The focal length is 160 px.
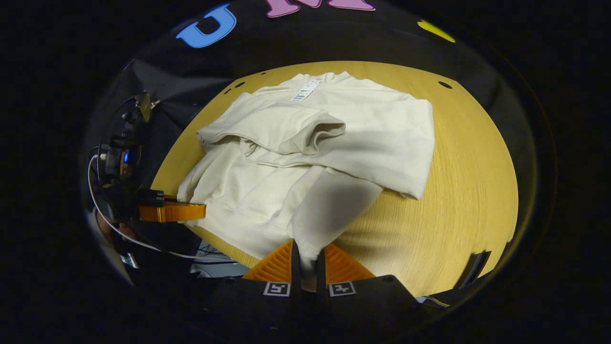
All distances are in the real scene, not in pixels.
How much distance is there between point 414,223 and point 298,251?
0.142 meters

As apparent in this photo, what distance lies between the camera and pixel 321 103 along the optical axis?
0.975ft

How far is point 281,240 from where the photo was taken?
160mm

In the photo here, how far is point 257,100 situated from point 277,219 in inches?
13.46

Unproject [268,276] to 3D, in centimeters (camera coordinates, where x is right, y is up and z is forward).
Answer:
(-2.4, -7.2, 7.5)

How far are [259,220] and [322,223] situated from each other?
8.5 cm

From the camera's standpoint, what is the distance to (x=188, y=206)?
167 mm

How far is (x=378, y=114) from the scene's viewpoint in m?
0.226

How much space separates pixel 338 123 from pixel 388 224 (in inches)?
6.67

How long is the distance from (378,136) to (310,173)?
0.386 feet

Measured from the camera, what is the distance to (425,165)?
0.488 feet

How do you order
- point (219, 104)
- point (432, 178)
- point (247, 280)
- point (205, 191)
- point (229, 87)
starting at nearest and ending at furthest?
1. point (247, 280)
2. point (432, 178)
3. point (205, 191)
4. point (219, 104)
5. point (229, 87)

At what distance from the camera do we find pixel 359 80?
12.15 inches

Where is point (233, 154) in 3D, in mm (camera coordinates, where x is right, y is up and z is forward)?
(-131, 43, 251)

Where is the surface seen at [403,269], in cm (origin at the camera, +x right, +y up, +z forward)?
(11.4, -12.5, 12.1)

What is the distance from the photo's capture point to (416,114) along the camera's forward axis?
19.3cm

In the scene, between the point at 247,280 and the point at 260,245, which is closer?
the point at 247,280

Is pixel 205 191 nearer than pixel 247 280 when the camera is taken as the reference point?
No

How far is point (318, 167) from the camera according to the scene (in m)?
0.198

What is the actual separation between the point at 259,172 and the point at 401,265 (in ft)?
0.808

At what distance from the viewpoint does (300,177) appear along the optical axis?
201mm

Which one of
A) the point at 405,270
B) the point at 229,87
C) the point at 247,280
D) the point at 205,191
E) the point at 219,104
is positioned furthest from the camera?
the point at 229,87
